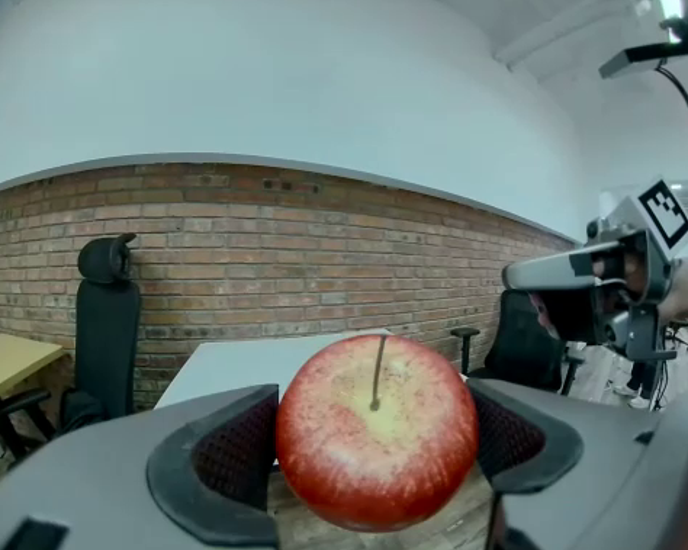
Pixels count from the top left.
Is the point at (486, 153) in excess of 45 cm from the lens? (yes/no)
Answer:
yes
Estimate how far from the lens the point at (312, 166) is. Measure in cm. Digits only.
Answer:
76.6
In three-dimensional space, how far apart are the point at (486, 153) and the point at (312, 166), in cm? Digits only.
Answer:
100.9
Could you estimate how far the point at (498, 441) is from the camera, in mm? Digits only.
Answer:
61
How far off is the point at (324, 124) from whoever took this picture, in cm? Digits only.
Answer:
73.2
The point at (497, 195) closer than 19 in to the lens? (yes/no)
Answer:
no
